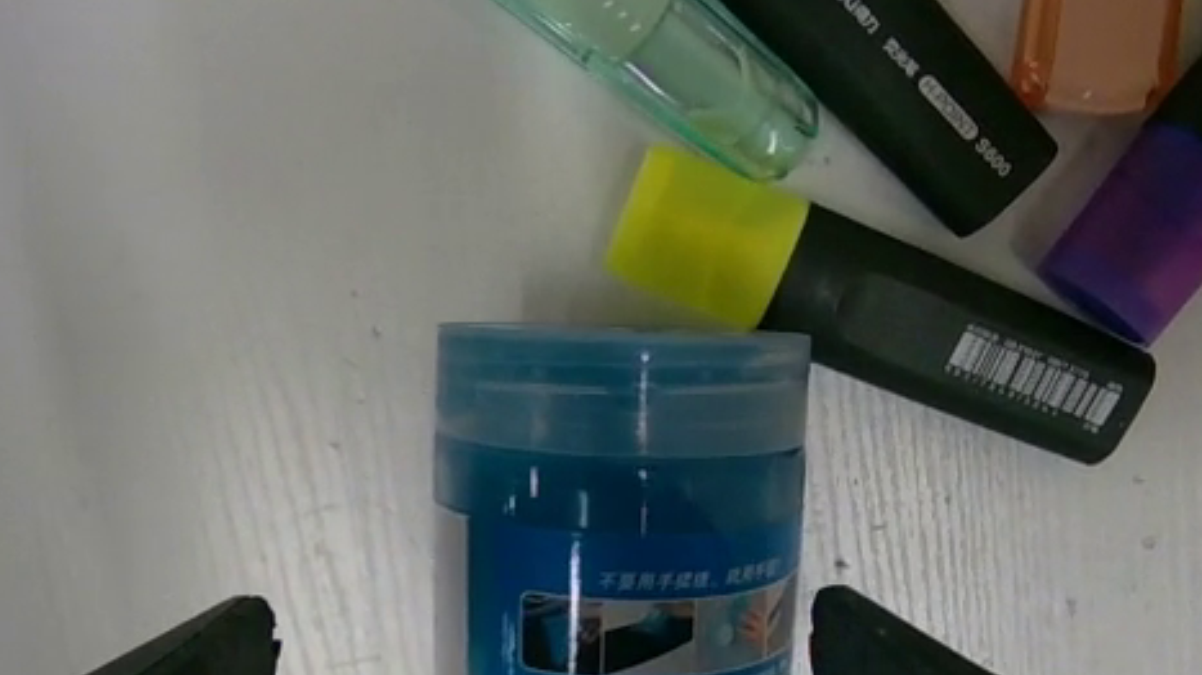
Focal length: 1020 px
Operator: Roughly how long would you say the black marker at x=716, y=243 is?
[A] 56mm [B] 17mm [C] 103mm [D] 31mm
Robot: C
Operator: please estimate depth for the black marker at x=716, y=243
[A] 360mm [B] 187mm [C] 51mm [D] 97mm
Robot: B
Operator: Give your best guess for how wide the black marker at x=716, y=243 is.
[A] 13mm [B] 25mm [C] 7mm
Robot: B
